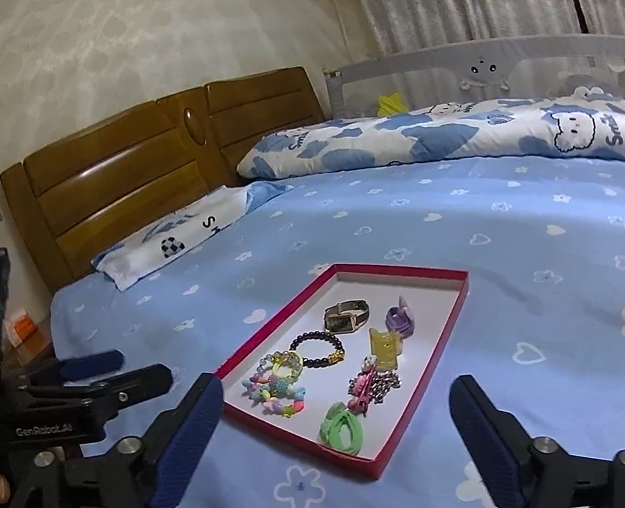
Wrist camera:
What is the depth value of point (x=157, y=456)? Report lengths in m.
Maybe 0.065 m.
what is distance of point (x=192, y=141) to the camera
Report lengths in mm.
Its depth is about 1362 mm.
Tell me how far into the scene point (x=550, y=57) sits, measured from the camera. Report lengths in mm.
It's roughly 1039 mm from the lens.
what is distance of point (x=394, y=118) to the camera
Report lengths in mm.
About 1271 mm.
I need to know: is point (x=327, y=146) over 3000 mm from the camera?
No.
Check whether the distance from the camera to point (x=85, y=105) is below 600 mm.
No.
